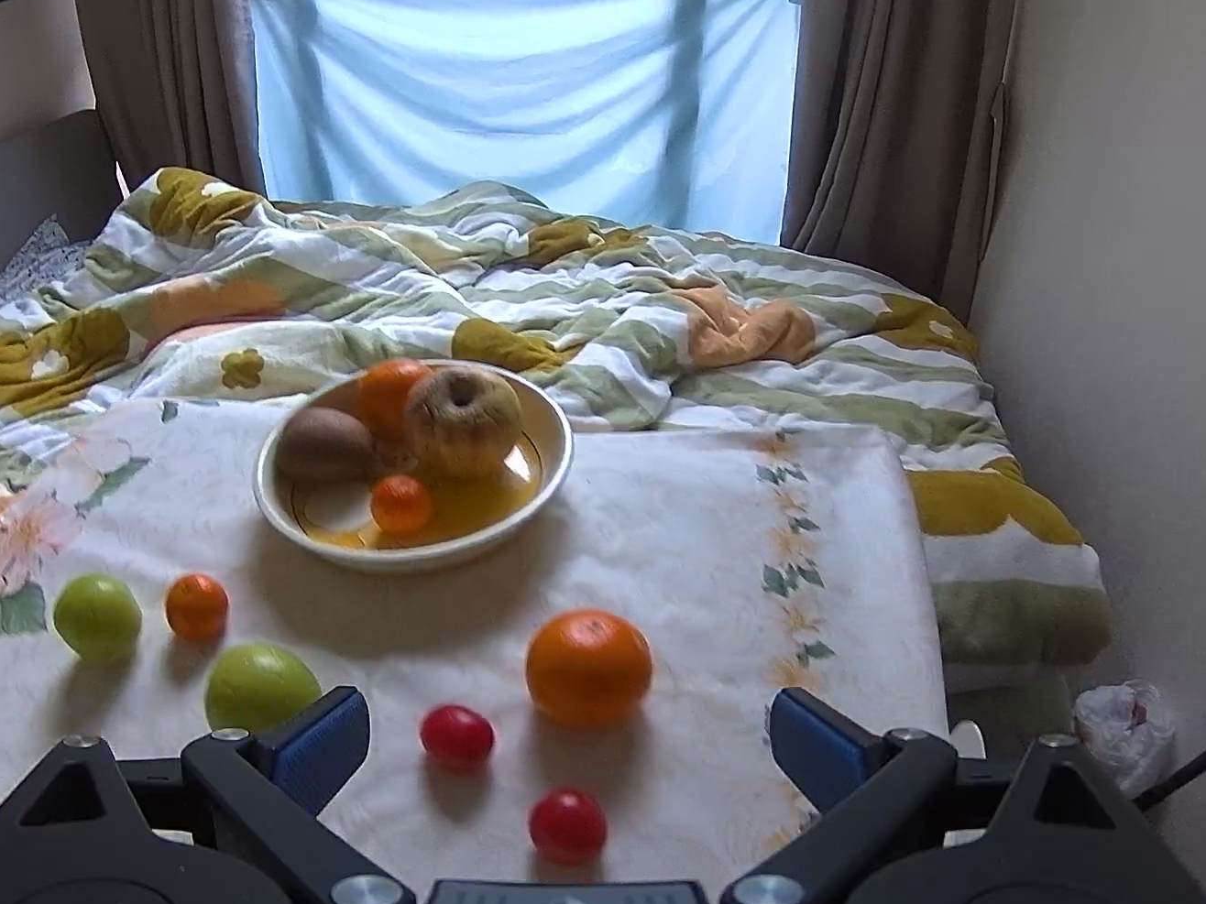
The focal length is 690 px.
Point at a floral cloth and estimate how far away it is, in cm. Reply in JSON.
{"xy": [739, 557], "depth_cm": 38.7}
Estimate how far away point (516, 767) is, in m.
0.292
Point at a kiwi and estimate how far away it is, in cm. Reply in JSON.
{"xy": [325, 444], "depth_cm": 39.7}
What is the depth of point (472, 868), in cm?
25.6
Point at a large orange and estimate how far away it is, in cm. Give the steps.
Pixel: (588, 667)
Opposite edges: (525, 672), (653, 666)
Apparent size = √((653 - 525)² + (672 - 666)²) = 128 px
True size ≈ 5.6 cm
Depth = focal length · true size / apparent size = 690 · 5.6 / 128 = 30.2 cm
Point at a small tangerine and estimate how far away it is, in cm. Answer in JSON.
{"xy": [195, 603], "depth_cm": 32.1}
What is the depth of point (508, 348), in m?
0.833
